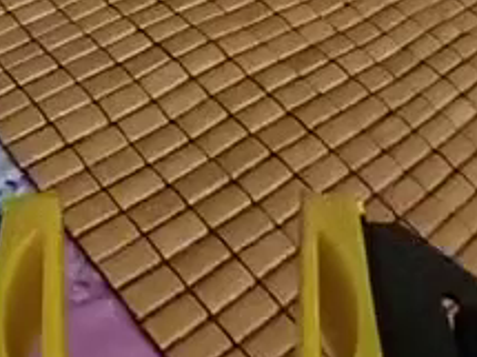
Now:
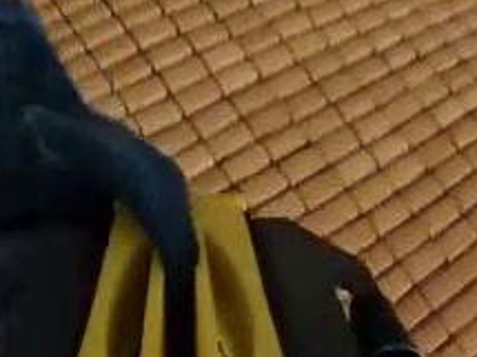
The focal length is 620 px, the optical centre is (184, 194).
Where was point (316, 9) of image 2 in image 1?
out of view
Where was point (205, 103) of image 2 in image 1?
[376, 10]
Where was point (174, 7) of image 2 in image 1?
out of view
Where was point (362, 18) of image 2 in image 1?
out of view
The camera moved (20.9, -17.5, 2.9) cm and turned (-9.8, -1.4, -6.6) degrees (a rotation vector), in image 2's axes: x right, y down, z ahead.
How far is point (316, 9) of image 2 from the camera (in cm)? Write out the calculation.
In image 1: out of view, so can't triangulate
Depth ≈ 55.5 cm
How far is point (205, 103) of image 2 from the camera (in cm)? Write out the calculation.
In image 1: (376, 10)
Lens distortion: too large to triangulate
Depth ≈ 50.3 cm
